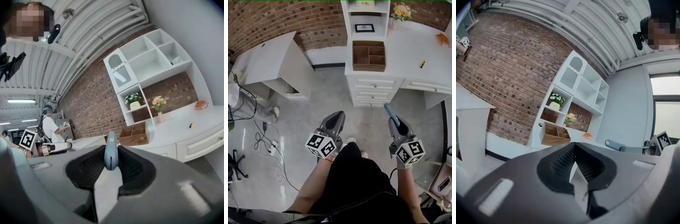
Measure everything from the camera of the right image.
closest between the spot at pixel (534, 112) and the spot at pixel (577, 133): the spot at pixel (534, 112)
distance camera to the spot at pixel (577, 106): 49.7 inches
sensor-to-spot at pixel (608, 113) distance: 51.9 inches
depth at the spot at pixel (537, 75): 35.2 inches
